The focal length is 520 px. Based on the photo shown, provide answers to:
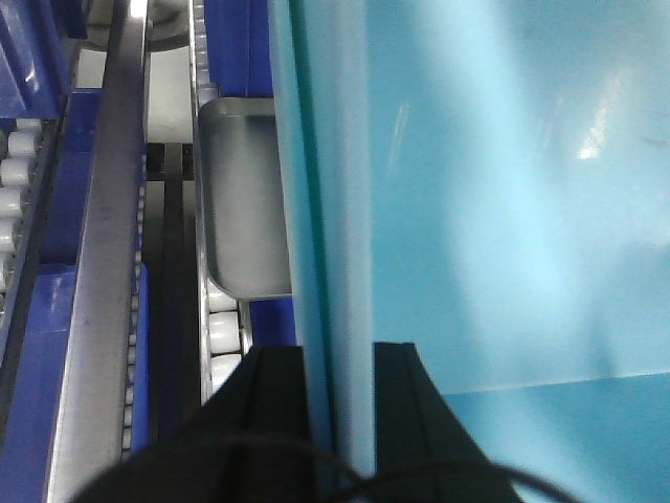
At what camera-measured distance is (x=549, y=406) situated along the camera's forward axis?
0.212 m

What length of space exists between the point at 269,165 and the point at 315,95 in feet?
1.360

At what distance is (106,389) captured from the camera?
1.056ft

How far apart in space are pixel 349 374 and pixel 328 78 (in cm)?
5.3

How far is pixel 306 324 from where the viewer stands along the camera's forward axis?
0.097 metres

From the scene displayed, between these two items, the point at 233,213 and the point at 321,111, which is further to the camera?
the point at 233,213

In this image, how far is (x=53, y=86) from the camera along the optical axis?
17.01 inches

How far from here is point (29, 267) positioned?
17.30 inches

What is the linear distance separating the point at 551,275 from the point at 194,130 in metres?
0.418

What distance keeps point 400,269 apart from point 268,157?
33.1cm

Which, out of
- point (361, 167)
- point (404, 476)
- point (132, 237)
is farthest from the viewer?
point (132, 237)

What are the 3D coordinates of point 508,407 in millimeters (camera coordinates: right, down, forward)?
(76, 73, 212)

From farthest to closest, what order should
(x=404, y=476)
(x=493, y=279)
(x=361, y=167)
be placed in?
1. (x=493, y=279)
2. (x=361, y=167)
3. (x=404, y=476)

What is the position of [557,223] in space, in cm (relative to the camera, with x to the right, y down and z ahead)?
(9.6, -0.2, 21.3)

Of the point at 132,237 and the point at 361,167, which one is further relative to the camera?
the point at 132,237

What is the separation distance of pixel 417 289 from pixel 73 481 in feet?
0.735

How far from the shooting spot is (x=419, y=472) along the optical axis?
0.222 ft

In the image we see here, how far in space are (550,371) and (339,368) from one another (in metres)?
0.158

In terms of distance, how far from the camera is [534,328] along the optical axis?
210 millimetres

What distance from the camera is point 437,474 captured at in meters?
0.068

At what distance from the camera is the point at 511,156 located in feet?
0.695

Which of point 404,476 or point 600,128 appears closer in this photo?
point 404,476

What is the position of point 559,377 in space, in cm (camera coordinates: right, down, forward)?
(9.7, 6.1, 21.3)
